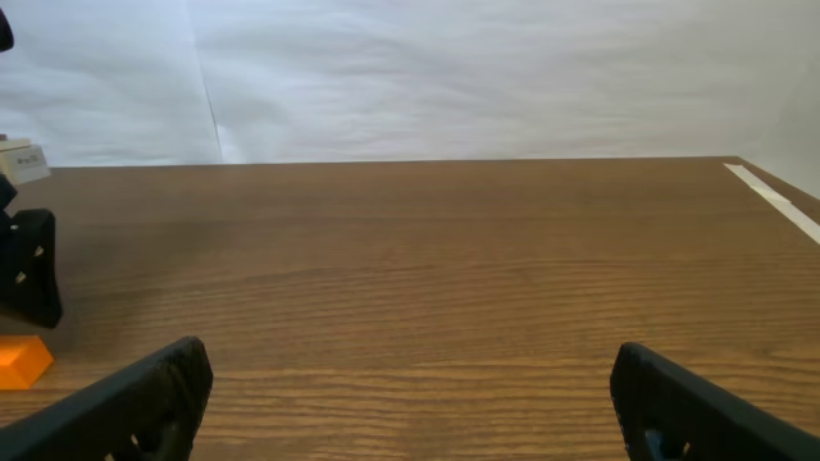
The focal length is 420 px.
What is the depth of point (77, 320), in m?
0.352
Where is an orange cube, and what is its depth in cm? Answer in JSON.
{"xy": [23, 361], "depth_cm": 29.2}
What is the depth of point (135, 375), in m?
0.077
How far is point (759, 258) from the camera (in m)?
0.428
